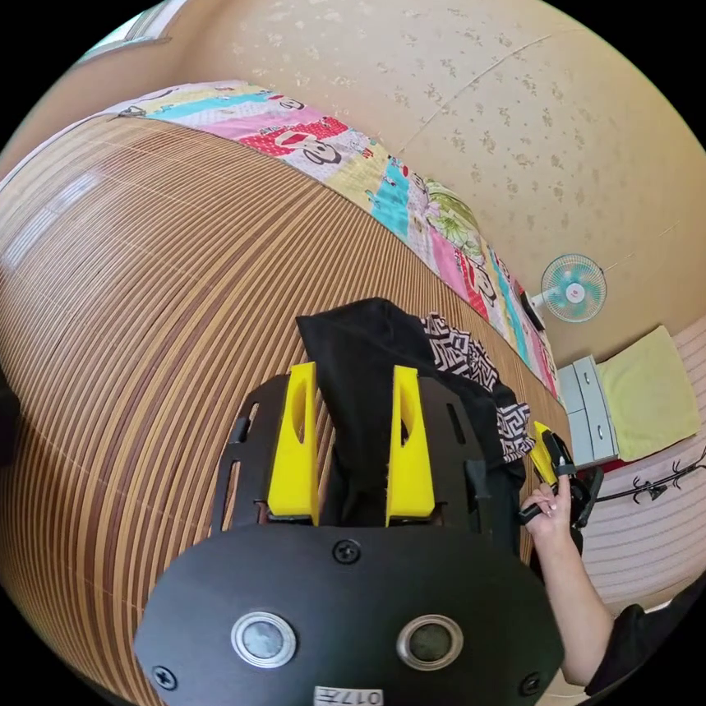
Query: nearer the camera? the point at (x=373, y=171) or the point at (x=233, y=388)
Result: The point at (x=233, y=388).
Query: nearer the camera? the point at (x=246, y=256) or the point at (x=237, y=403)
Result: The point at (x=237, y=403).
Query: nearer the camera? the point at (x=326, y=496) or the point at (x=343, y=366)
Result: The point at (x=326, y=496).
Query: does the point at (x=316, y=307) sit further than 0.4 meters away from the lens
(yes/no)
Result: No.
